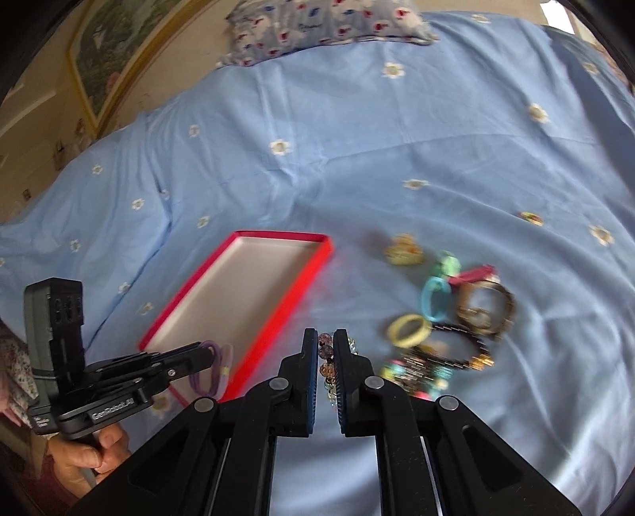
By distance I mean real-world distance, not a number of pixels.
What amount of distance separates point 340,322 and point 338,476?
0.155m

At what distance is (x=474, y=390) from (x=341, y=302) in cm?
17.2

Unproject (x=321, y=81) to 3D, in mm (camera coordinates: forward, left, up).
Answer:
(440, 3, 446)

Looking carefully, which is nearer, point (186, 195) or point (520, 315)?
point (520, 315)

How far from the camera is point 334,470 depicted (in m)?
0.137

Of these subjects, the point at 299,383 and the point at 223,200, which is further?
the point at 223,200

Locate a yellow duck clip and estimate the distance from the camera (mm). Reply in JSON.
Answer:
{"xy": [403, 249], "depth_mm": 268}

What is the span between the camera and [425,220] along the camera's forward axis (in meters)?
0.302

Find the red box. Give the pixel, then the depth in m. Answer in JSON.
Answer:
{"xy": [277, 235], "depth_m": 0.395}

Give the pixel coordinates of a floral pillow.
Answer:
(329, 24)

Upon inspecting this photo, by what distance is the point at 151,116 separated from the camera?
0.708 m

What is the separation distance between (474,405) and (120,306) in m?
0.831

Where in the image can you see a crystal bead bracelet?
(327,357)

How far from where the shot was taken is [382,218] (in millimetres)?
342

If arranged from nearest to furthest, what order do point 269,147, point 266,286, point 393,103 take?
1. point 266,286
2. point 393,103
3. point 269,147

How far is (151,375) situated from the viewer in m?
0.126

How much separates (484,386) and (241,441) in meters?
0.184

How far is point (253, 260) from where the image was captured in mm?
399

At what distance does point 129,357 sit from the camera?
0.528 feet

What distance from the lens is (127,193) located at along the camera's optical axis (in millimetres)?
669

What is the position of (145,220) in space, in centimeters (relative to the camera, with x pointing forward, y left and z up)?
(69.7, 63.8, 19.0)
